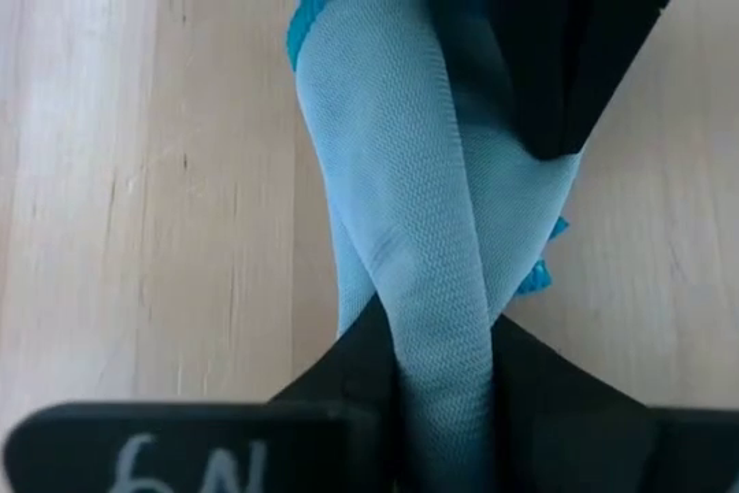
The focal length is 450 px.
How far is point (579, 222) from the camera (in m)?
0.10
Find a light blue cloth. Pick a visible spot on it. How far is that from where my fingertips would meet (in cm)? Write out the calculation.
Where the fingertips would meet: pixel (424, 323), depth ~ 10.9 cm
Light blue cloth: pixel (445, 200), depth ~ 8.4 cm
Forward = object depth - fingertip depth = 8.4 - 10.9 = -2.5 cm
Right of the fingertips ~ 0.1 cm
Down from the fingertips ~ -2.7 cm
Distance = sqrt(forward**2 + right**2 + down**2) = sqrt((-2.5)**2 + 0.1**2 + (-2.7)**2) = 3.7 cm
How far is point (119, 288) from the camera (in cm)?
11.8
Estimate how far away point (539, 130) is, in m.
0.09
